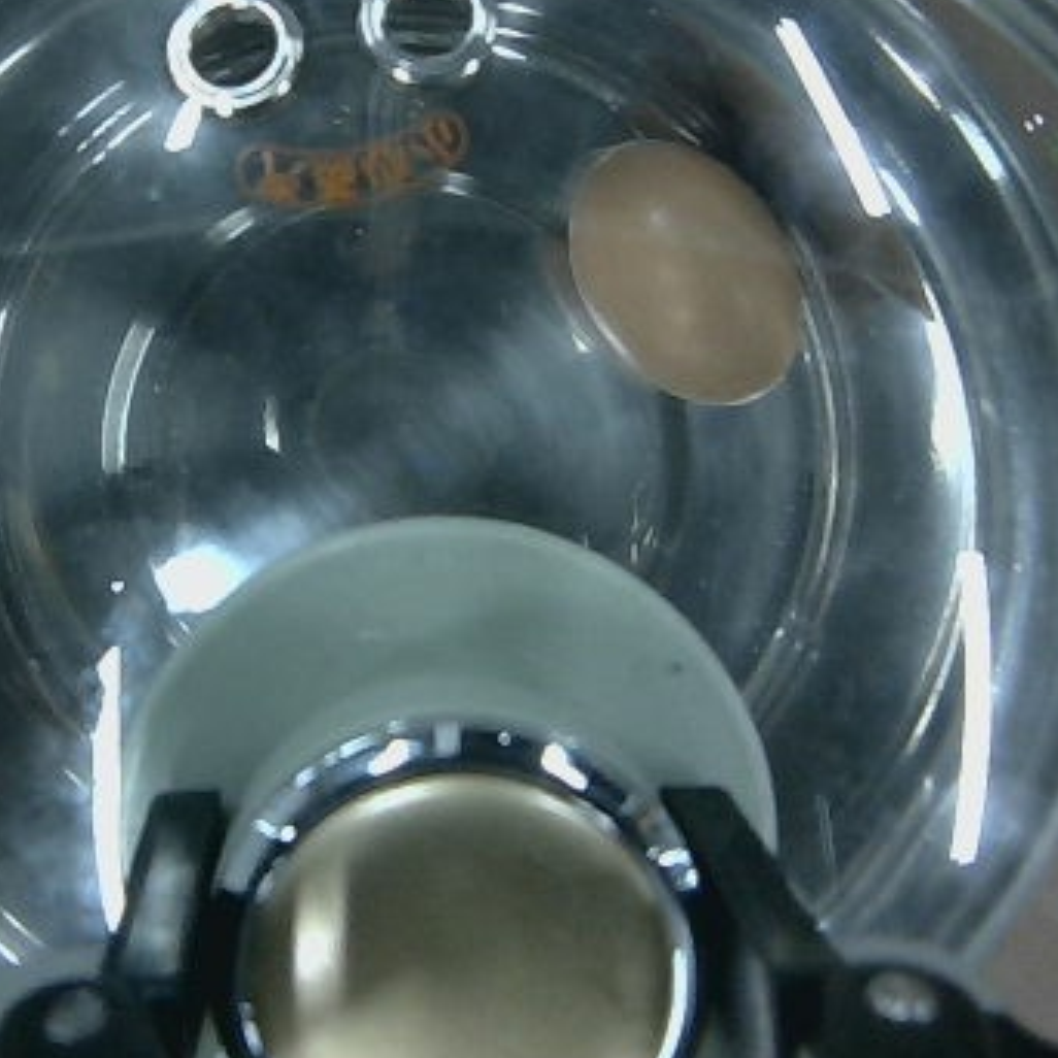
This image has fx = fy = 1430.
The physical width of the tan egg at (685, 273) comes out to 5.2 centimetres.
